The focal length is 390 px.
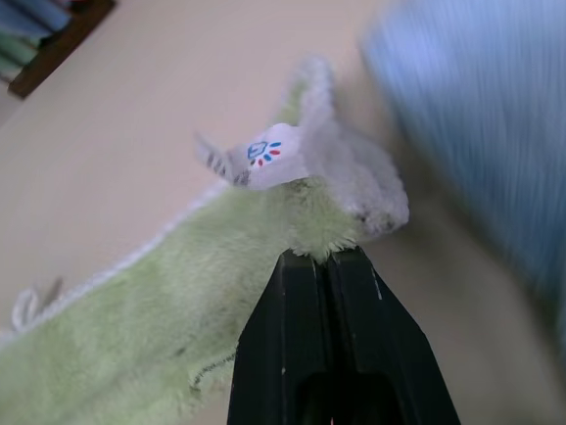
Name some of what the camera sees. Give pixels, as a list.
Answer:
- green towel [154, 309]
- small white tag [272, 155]

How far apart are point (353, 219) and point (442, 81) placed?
38 millimetres

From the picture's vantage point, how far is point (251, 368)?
0.198ft

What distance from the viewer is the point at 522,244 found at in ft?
0.308

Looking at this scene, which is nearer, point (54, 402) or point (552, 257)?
point (552, 257)

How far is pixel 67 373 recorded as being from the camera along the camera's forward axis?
180 millimetres

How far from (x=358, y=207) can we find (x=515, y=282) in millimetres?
51

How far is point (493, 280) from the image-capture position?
0.106 meters

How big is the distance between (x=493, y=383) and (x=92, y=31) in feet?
1.626

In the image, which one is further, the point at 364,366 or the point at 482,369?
the point at 482,369

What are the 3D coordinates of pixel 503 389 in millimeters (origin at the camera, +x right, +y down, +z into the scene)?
(57, 46, 98)

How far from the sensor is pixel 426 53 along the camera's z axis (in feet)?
0.308

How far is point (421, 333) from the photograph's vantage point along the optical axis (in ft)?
0.216

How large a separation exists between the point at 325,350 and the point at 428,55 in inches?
2.88

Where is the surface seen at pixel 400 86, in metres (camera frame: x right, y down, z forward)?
(0.029, -0.031, 0.097)

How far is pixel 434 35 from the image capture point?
0.094 m

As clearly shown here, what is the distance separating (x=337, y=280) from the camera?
0.245 feet
